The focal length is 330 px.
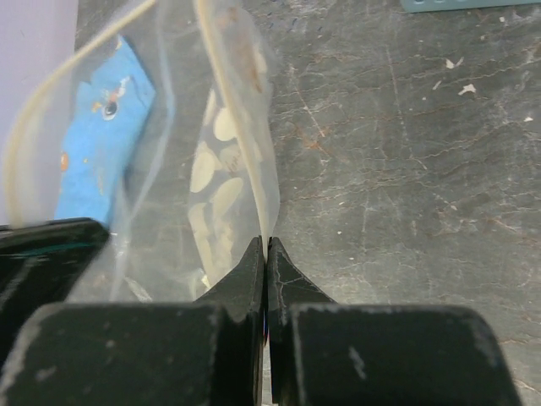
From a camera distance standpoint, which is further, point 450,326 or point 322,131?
point 322,131

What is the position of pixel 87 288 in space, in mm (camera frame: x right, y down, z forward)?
(-295, 137, 527)

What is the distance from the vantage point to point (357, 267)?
0.298 m

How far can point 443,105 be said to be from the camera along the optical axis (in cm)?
26.1

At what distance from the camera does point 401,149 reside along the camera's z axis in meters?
0.278

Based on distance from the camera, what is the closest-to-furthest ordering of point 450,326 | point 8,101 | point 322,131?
point 450,326, point 322,131, point 8,101

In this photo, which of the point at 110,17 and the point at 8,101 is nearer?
the point at 110,17

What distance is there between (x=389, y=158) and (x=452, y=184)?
5.4 centimetres

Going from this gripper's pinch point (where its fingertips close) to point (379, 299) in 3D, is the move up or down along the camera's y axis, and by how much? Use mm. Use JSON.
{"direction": "down", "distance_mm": 66}

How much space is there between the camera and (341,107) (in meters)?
0.305

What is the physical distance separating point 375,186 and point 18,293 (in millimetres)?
255

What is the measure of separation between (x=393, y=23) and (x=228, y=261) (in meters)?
0.289

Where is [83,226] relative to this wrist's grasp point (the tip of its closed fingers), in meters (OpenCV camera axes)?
(-0.086, -0.006, 0.005)

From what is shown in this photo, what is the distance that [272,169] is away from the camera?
346 mm

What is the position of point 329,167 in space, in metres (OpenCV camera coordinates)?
(0.056, -0.034, 0.312)

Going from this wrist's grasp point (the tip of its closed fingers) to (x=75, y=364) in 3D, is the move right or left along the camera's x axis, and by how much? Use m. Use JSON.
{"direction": "left", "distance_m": 0.016}

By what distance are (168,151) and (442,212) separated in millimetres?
329

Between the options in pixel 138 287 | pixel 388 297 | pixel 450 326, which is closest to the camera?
pixel 450 326

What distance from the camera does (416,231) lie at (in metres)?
0.271

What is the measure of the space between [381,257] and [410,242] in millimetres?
28

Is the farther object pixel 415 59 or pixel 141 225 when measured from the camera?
pixel 141 225

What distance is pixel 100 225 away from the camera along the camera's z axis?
0.536ft

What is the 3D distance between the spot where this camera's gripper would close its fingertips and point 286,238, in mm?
189

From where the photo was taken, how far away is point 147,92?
1.468 ft

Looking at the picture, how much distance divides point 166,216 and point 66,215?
9.66 inches

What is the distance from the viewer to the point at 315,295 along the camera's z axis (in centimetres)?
8.3

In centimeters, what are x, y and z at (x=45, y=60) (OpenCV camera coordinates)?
(-40.9, -26.1, 59.3)
